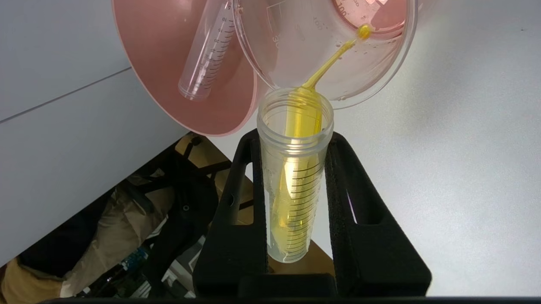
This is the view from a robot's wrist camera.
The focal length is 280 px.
1. Estimate how far from the lens the emptied tube at (x=207, y=52) is. [cm]
approximately 24.0 centimeters
2. Estimate how far from the lens the graduated yellow-pigment tube at (x=296, y=177) is. [cm]
approximately 11.7 centimeters
3. Estimate how far from the lens the spot at (x=379, y=247) is. [cm]
approximately 7.2 centimeters
4. Estimate how far from the lens the spot at (x=90, y=72) is. [cm]
approximately 35.8 centimeters
5. Estimate how far from the lens the spot at (x=20, y=58) is. [cm]
approximately 27.2 centimeters
6. Estimate how far from the lens the glossy pink bowl at (x=168, y=82) is. [cm]
approximately 27.7 centimeters
7. I'm wondering how far the emptied tube at (x=207, y=52) is from the spot at (x=489, y=237). [cm]
approximately 29.3 centimeters
8. Need depth of the spot at (x=489, y=237) from the camera. [cm]
approximately 24.0 centimeters
